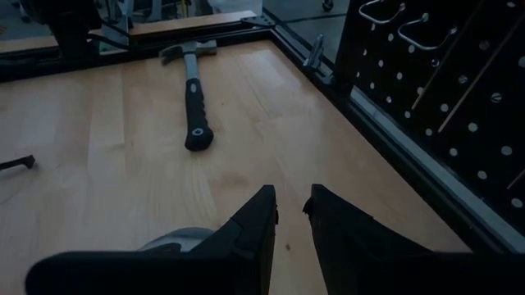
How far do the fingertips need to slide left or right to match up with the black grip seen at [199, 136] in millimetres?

left 90 mm

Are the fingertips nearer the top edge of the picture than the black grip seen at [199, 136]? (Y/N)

N

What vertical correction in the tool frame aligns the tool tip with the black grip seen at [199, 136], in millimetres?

down 45 mm

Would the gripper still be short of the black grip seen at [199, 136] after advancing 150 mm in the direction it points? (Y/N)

Y

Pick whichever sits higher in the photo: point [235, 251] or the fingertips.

the fingertips

